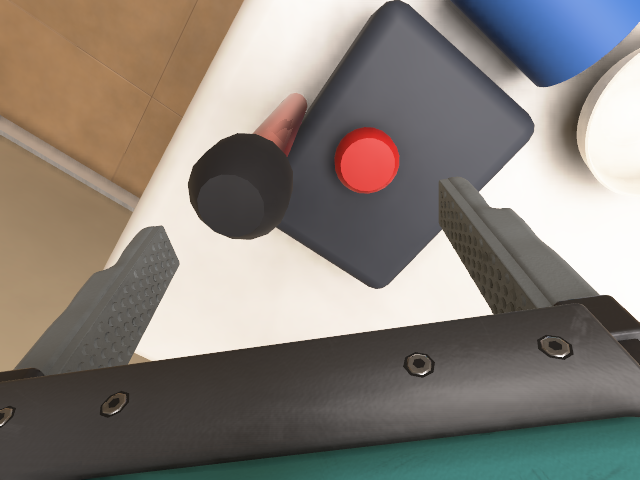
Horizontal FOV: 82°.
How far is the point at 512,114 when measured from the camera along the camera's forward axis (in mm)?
250

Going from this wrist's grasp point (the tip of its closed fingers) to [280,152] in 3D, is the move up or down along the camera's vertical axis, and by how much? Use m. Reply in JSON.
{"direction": "up", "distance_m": 0.017}

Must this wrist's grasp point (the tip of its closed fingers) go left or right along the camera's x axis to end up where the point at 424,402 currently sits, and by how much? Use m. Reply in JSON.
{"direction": "right", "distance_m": 0.022}

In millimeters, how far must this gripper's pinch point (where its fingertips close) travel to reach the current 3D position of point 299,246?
227

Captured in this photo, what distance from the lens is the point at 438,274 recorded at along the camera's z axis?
1.278 feet

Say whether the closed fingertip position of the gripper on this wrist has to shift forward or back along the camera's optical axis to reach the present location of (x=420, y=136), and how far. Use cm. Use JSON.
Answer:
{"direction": "forward", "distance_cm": 10.5}

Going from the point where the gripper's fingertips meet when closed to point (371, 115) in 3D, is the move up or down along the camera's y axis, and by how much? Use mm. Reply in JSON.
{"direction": "up", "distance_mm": 78}

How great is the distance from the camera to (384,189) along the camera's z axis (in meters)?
0.275

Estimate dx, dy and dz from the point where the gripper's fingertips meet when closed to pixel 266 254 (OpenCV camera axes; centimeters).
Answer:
(-4.8, 2.2, 23.2)

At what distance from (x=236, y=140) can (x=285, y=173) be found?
0.048 ft

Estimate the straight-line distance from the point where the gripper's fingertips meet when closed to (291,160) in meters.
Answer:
0.128

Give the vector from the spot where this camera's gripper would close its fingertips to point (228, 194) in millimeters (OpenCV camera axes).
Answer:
(-14, -4, -66)

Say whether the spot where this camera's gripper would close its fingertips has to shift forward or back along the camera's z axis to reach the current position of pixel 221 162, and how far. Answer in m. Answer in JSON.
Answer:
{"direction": "back", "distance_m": 0.066}

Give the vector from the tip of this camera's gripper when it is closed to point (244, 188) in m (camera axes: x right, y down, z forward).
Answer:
(-0.010, -0.005, -0.067)

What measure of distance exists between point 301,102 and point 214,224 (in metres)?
0.156

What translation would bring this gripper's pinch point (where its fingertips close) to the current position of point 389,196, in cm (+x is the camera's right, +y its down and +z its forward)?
(6.0, -2.6, 12.5)

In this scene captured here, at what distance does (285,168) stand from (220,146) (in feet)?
0.058

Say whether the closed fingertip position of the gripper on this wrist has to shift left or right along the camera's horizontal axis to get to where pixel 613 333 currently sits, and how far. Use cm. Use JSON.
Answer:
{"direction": "right", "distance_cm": 6.3}

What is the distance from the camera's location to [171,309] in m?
0.420

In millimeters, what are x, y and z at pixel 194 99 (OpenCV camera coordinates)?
(-111, -124, 327)
